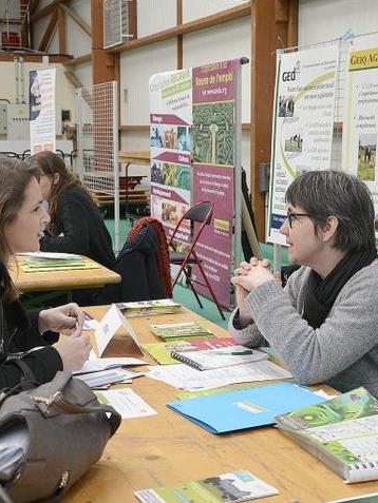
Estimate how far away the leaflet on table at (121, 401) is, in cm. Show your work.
Opposite edges: (94, 391), (156, 414)
Actual size: about 15.4 cm
Apparent size = sqrt((156 - 94)^2 + (414 - 391)^2) = 66 px
Focal length: about 760 px
Depth = focal length * actual size / apparent size = 760 * 15.4 / 66 = 177.3 cm
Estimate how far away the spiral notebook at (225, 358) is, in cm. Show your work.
Opposite edges: (180, 362), (266, 353)
Actual size: about 24.1 cm
Apparent size = sqrt((266 - 180)^2 + (362 - 353)^2) = 86 px
Depth = focal length * actual size / apparent size = 760 * 24.1 / 86 = 213.0 cm
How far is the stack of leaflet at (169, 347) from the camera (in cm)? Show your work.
Opposite edges: (146, 355), (236, 344)
Actual size: about 26.7 cm
Apparent size = sqrt((236 - 146)^2 + (355 - 344)^2) = 91 px
Depth = focal length * actual size / apparent size = 760 * 26.7 / 91 = 223.0 cm
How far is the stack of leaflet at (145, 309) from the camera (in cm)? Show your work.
Opposite edges: (120, 310), (181, 305)
Actual size: about 22.2 cm
Apparent size = sqrt((181 - 120)^2 + (310 - 305)^2) = 61 px
Depth = focal length * actual size / apparent size = 760 * 22.2 / 61 = 276.6 cm
